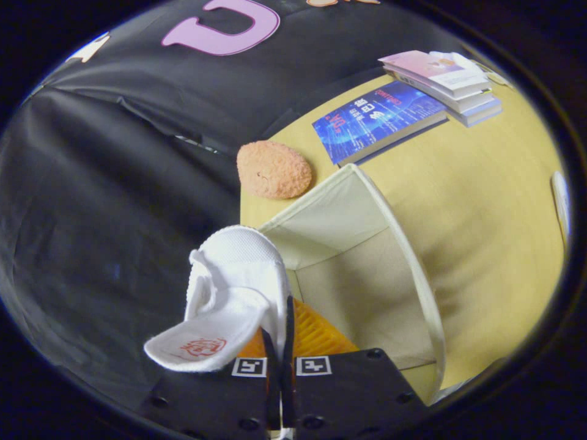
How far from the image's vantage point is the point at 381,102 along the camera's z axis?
32.4cm

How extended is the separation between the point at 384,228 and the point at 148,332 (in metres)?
0.563

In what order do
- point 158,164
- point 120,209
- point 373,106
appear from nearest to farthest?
1. point 373,106
2. point 120,209
3. point 158,164

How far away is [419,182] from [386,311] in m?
0.228

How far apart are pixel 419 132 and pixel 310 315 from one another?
38.0cm

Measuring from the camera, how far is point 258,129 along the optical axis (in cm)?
69.3

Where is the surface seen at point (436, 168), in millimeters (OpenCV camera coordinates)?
(234, -98, 256)

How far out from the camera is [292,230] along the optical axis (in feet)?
0.745

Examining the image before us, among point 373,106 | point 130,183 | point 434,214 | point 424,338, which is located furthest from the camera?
point 130,183

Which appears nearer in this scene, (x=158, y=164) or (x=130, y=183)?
(x=130, y=183)

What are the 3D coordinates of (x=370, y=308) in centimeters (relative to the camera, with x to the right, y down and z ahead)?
(11.1, 14.2, 24.3)

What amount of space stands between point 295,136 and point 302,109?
0.232 meters

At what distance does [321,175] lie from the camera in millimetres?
409

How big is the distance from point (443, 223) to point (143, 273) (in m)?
0.632

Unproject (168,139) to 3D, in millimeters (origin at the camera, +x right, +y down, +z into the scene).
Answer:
(-441, -342, 565)

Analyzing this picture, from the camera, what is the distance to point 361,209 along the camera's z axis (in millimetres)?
215

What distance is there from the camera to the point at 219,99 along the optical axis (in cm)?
53.6

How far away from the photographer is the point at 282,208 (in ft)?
1.508

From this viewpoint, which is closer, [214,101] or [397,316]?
[397,316]

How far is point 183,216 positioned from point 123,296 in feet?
1.126

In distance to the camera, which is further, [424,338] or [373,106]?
[373,106]

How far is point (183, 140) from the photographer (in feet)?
2.058

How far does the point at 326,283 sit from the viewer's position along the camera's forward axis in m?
0.300
